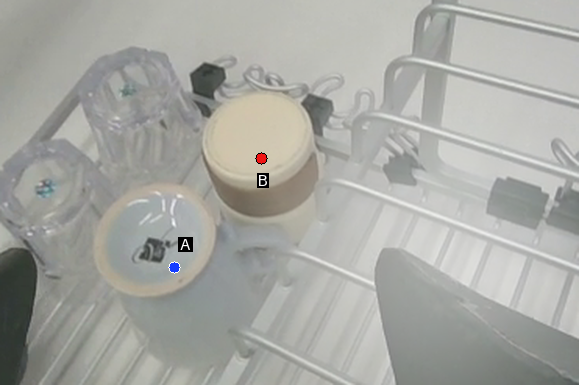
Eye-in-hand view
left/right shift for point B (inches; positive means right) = 1
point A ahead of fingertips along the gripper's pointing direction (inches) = 3
